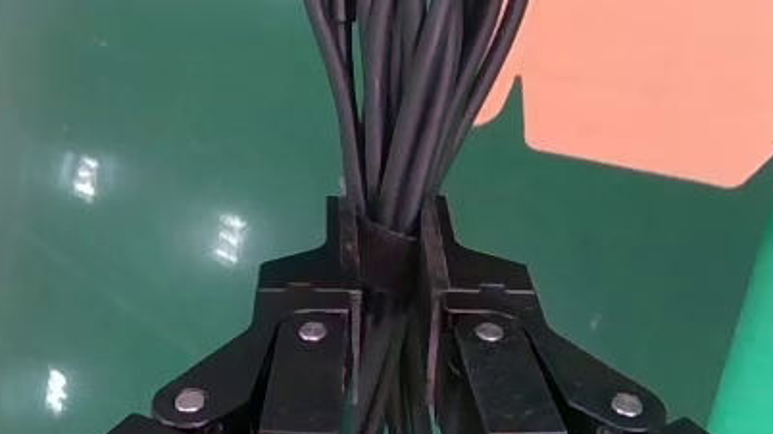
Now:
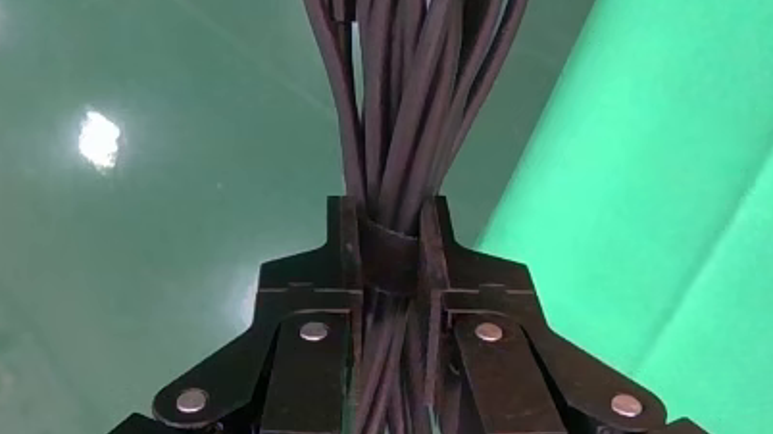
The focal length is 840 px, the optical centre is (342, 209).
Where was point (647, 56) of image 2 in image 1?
out of view
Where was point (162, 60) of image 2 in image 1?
out of view
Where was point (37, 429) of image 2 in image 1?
out of view
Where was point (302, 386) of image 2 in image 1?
on the gripper
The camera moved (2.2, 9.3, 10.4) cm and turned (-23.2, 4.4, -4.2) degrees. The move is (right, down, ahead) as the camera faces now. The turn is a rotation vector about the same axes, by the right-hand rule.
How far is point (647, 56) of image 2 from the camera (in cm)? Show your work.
Same point in image 1: out of view, so can't triangulate
Estimated depth: about 42.7 cm
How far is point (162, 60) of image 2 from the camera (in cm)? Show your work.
Same point in image 1: out of view, so can't triangulate
Estimated depth: about 69.7 cm
